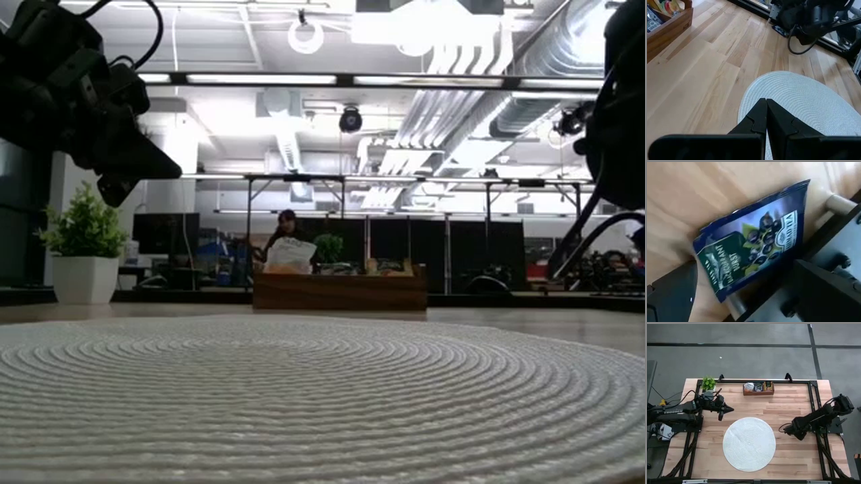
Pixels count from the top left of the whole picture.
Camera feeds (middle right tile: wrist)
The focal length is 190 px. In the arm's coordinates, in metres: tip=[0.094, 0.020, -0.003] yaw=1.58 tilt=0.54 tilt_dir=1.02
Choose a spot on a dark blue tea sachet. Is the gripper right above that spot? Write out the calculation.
Dark blue tea sachet: at (754, 255)
Going straight down, the gripper lands at: (748, 267)
Error right in the picture ≈ 0.002 m
Error up in the picture ≈ 0.009 m
Picture right, in the arm's axes = (cos(yaw), sin(yaw)) = (cos(1.58), sin(1.58)) = (-0.009, 1.000)
Picture up, in the arm's axes = (-sin(yaw), cos(yaw)) = (-1.000, -0.009)
Move = error right * picture right + error up * picture up = 0.002 * (-0.009, 1.000) + 0.009 * (-1.000, -0.009) = (-0.009, 0.002) m
New position = tip + move = (0.094, 0.020) + (-0.009, 0.002) = (0.085, 0.022) m
Length of the move = sqrt((-0.009)^2 + 0.002^2) = 0.009 m
Lined up (within 0.02 m)? 0.009 < 0.02, so yes
